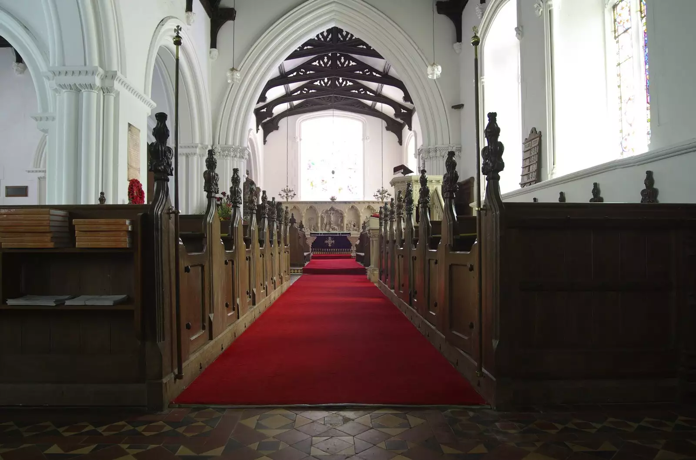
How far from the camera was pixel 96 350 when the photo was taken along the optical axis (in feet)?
7.28

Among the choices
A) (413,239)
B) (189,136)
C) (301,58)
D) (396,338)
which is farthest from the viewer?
(301,58)

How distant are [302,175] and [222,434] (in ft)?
60.9

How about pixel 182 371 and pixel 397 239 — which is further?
pixel 397 239

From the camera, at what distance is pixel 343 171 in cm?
2009

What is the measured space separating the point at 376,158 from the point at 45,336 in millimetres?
18251

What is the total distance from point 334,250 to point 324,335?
11.8 metres

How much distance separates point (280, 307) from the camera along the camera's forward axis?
512cm

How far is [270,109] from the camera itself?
56.1 ft

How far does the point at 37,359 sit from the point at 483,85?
8819 millimetres

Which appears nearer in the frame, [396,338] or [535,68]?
[396,338]

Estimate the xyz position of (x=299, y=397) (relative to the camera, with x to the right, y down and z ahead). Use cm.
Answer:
(-23, 78, 217)

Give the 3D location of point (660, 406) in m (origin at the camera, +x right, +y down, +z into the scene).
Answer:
(1.40, 0.79, 2.08)

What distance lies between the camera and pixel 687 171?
3455 millimetres

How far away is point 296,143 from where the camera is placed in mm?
19922

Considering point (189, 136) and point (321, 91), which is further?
point (321, 91)

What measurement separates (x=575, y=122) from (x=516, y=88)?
3361 millimetres

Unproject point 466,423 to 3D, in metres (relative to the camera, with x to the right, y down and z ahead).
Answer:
(0.48, 0.79, 1.89)

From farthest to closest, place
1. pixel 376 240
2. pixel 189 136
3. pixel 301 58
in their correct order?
pixel 301 58 → pixel 189 136 → pixel 376 240

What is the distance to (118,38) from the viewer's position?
6.18 m

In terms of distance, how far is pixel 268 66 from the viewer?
36.9 ft

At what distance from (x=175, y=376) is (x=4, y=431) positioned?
2.20ft

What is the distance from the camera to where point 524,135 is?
703cm
